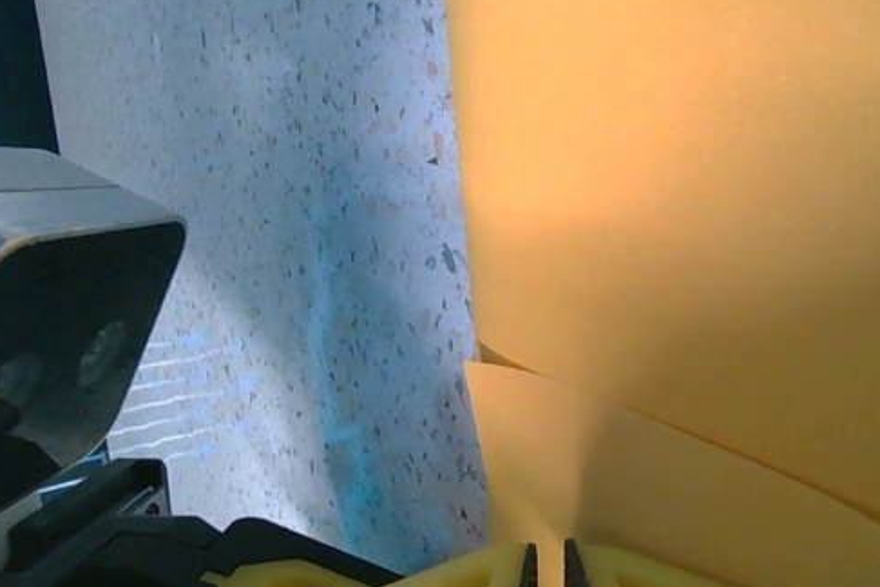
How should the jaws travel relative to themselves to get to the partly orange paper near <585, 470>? Right: 0.2 inches / up: 0.5 inches / forward: 0.3 inches
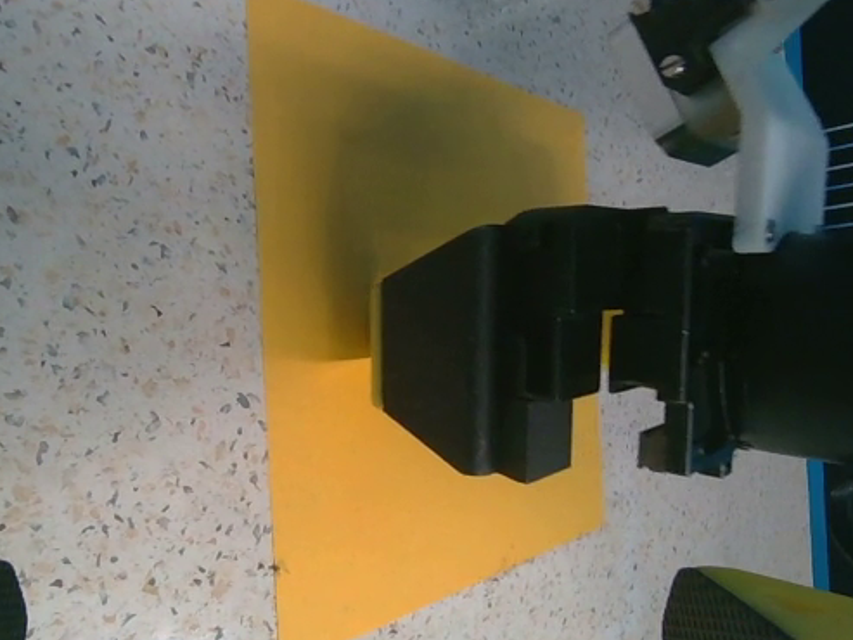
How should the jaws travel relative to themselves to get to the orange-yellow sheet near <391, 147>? Right: 0.6 inches / up: 1.2 inches / forward: 6.6 inches
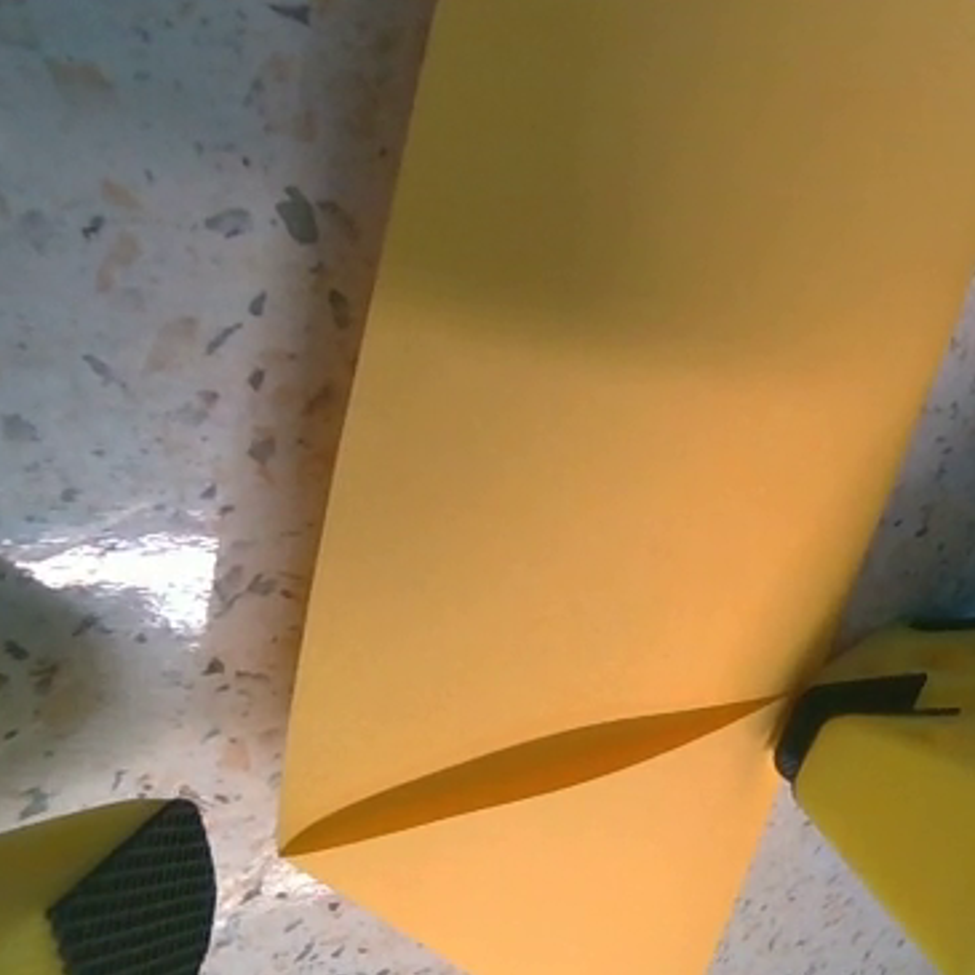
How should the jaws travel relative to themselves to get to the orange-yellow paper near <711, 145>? Right: 0.4 inches / up: 2.1 inches / forward: 1.6 inches
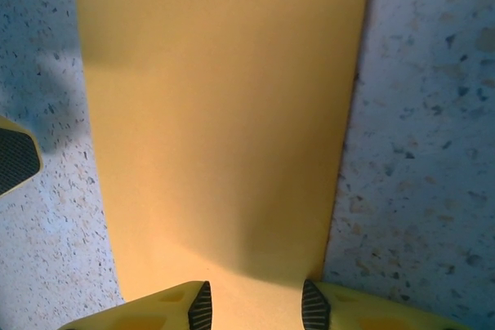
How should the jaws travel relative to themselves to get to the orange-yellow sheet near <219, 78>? Left: 0.4 inches / up: 2.3 inches / forward: 0.9 inches
